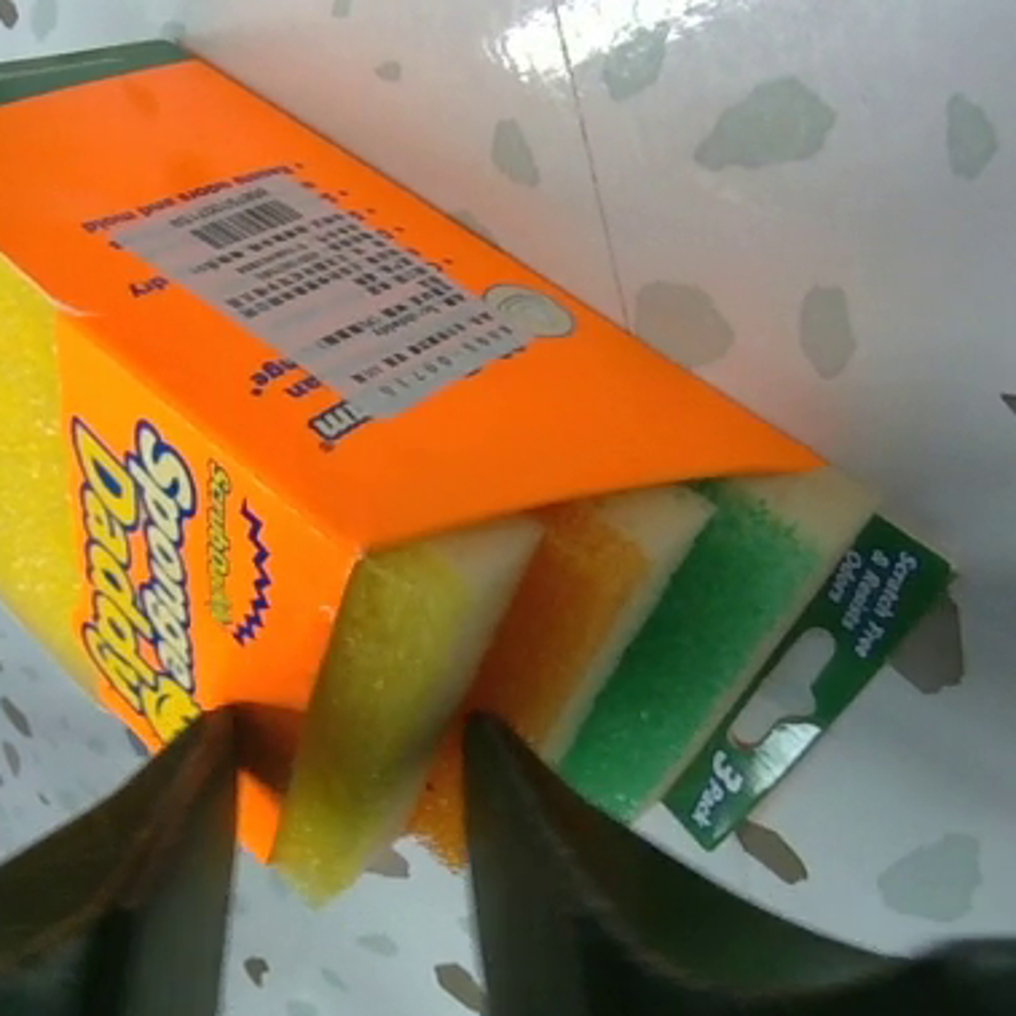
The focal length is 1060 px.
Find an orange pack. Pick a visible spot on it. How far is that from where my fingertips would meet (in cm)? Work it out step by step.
Where the fingertips would meet: pixel (351, 738), depth: about 14.9 cm
Orange pack: pixel (306, 379), depth: about 12.6 cm
Forward = object depth - fingertip depth = 12.6 - 14.9 = -2.3 cm
Right of the fingertips: about -0.5 cm
Down from the fingertips: about -4.6 cm
Distance = sqrt(forward^2 + right^2 + down^2) = sqrt((-2.3)^2 + (-0.5)^2 + (-4.6)^2) = 5.2 cm
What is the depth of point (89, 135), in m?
0.155
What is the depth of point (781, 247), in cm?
13.1
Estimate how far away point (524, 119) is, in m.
0.148
